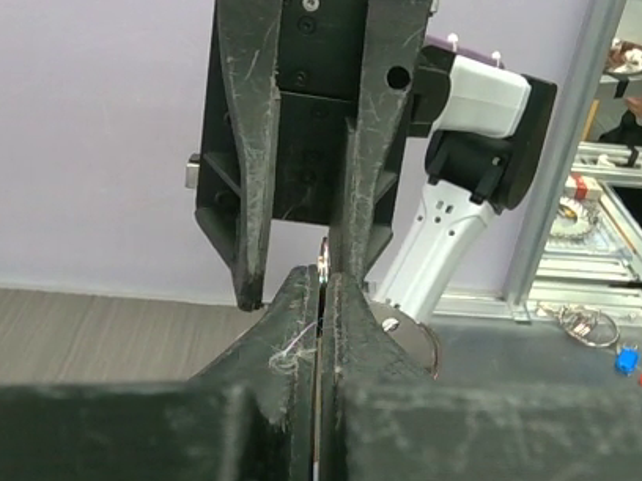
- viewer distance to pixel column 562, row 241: 1059 mm.
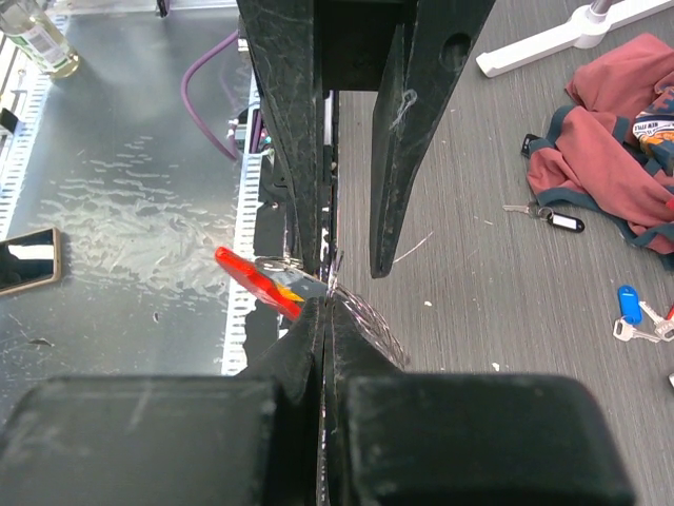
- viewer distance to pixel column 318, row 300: 140 mm.
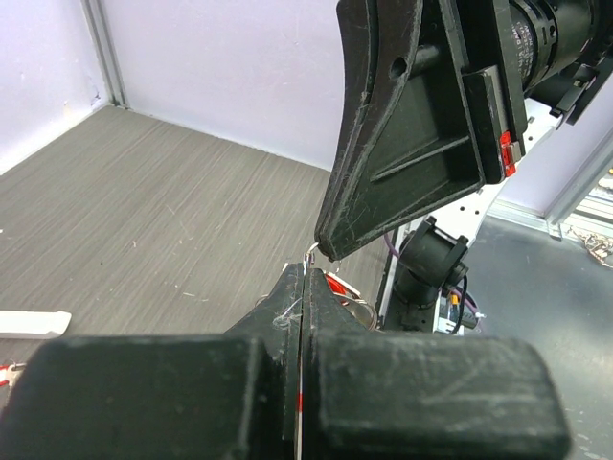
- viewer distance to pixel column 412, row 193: 165 mm.
